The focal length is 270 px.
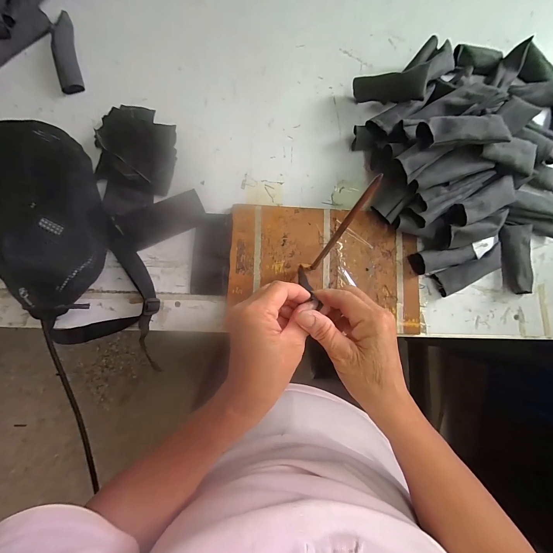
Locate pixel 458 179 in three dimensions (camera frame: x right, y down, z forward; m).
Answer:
(0.241, -0.128, 0.363)

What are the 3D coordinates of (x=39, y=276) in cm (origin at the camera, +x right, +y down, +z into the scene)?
(-26.9, 0.0, 31.2)

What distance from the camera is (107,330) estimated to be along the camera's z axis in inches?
14.26

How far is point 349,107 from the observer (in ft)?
1.473

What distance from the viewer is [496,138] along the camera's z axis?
32.8cm

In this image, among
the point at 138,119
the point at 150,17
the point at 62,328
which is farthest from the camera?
the point at 150,17

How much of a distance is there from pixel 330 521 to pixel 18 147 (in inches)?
20.66

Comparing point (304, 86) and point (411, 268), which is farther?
point (304, 86)

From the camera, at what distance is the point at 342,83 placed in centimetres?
45.7

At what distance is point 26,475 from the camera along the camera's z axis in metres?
1.013

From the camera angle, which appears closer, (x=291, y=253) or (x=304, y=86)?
(x=291, y=253)

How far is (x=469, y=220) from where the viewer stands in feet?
1.187

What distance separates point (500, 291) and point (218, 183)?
0.454 m

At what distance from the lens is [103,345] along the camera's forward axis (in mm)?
1120

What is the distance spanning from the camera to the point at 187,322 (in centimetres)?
38.3

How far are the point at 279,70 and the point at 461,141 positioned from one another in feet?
1.010

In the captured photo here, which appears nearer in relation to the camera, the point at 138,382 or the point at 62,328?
the point at 62,328

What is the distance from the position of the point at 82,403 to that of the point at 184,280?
3.429ft

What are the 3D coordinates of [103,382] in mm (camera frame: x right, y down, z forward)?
(-675, 414, 1071)

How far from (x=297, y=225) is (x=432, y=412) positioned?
3.053ft

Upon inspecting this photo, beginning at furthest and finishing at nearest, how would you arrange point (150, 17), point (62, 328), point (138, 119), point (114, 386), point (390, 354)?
point (114, 386) > point (150, 17) > point (138, 119) > point (62, 328) > point (390, 354)

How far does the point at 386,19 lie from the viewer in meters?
0.485

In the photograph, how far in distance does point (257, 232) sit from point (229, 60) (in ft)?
1.014
